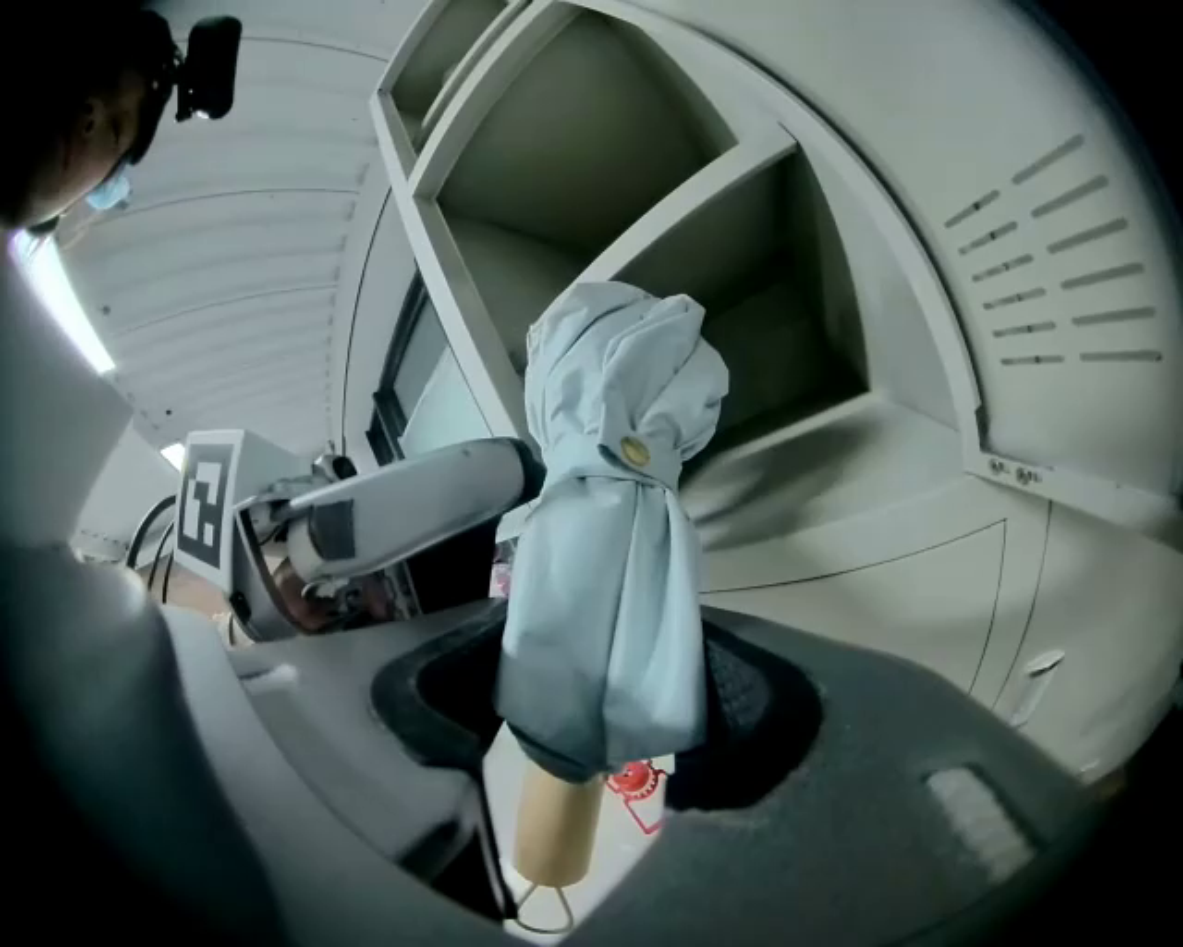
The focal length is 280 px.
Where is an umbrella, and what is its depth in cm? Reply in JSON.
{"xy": [601, 676], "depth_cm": 7.0}
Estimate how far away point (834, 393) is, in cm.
32.1
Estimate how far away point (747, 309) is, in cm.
40.6
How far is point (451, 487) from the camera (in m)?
0.076
